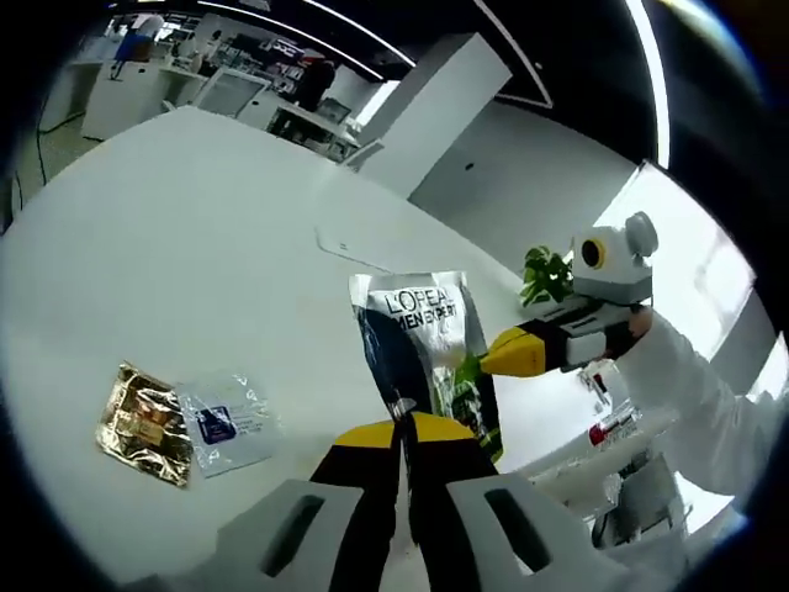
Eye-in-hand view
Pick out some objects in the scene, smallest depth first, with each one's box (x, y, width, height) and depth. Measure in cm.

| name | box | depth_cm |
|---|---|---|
| clear plastic packet | [175, 374, 107, 103] | 12.2 |
| clear plastic packet | [349, 271, 154, 190] | 12.4 |
| green potted plant | [520, 245, 53, 62] | 87.8 |

